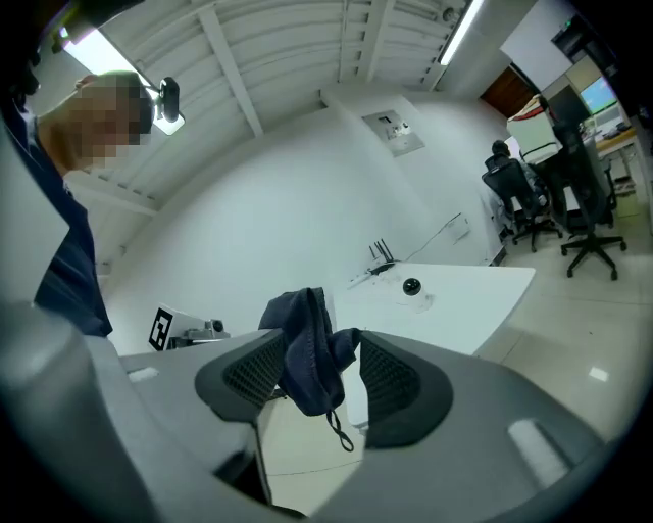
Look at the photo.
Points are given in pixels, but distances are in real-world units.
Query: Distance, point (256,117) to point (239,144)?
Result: 39 cm
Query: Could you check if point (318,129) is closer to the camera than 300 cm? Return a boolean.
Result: true
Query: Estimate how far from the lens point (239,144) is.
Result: 143 cm
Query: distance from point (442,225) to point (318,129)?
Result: 163 cm
